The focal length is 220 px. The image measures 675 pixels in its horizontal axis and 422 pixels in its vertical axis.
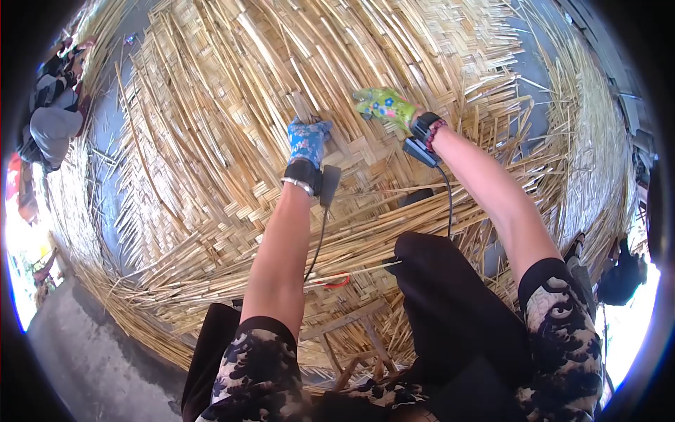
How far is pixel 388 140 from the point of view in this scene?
445 millimetres

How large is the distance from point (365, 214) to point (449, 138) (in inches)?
11.02

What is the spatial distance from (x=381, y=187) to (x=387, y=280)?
27.1 centimetres

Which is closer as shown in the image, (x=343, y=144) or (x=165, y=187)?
(x=343, y=144)

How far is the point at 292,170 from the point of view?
1.052 feet

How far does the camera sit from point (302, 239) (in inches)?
11.86

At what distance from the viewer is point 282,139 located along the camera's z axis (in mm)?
428

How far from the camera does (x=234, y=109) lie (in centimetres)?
42.9

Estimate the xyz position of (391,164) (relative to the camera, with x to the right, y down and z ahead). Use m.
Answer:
(0.128, -0.117, 0.464)

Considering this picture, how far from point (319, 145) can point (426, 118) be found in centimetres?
18.4

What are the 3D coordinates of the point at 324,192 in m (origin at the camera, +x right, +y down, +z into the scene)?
(-0.016, -0.039, 0.352)

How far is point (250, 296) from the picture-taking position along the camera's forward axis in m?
0.230

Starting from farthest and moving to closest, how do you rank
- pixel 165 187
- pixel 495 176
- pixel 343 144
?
pixel 165 187
pixel 343 144
pixel 495 176

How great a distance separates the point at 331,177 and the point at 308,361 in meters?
0.801

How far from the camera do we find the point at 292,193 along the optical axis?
1.013 ft

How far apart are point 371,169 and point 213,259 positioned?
507mm

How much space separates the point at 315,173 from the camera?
0.353 meters

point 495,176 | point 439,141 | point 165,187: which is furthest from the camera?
point 165,187

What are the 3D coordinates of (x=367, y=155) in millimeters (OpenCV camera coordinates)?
(73, -133, 456)

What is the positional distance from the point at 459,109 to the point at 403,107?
0.219 meters

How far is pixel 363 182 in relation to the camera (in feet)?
1.575

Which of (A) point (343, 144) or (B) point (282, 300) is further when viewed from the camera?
(A) point (343, 144)

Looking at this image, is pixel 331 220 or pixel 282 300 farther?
pixel 331 220
